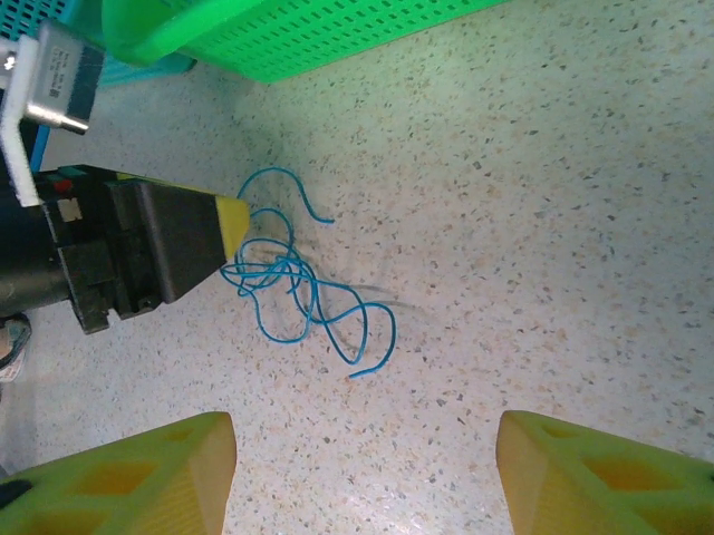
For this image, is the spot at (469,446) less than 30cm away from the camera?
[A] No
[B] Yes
B
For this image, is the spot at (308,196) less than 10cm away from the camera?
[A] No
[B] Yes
A
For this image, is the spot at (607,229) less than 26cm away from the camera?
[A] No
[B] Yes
B
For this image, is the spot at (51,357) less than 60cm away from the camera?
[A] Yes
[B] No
A
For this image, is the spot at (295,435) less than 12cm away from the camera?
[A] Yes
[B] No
B
